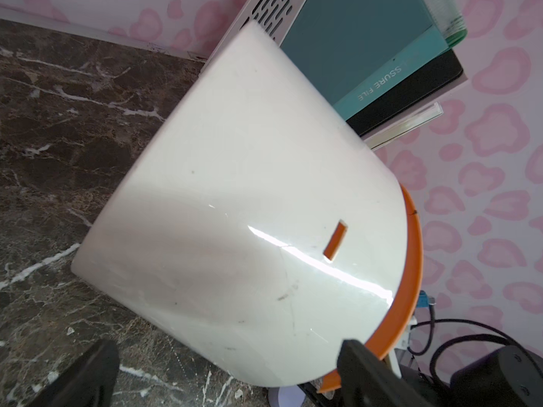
By what amount is the spot at pixel x=157, y=118 deeper than the spot at pixel x=351, y=23 (metres)?
0.105 meters.
Estimate the camera's range to the spot at pixel x=400, y=213. I need it in metres.
0.185 meters.
Depth to the spot at pixel x=516, y=140, please. I need it in metres.
0.549 meters.
Which of these two is further from the camera: the spot at pixel x=194, y=339, the spot at pixel x=227, y=5?
The spot at pixel x=227, y=5.
How far into the scene is the spot at pixel x=471, y=106, counting from the camera (metres)?
0.571 meters.
